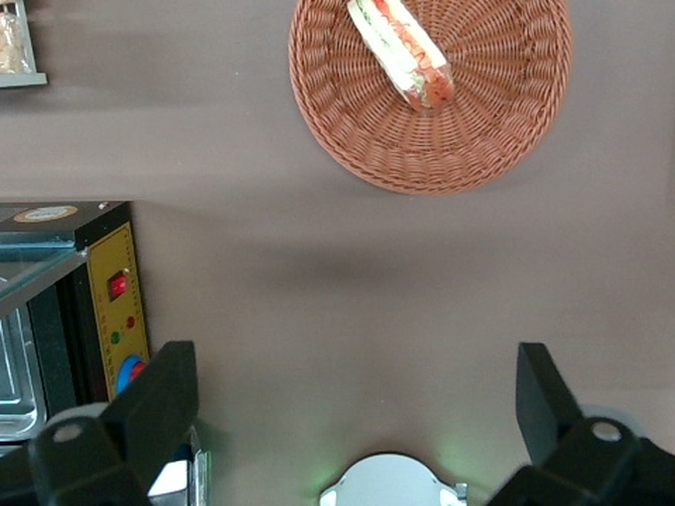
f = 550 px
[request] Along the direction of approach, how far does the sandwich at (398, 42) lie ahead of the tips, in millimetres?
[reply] around 377 mm
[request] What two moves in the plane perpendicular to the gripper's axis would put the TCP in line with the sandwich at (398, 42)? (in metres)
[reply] right by 0.011 m, up by 0.118 m
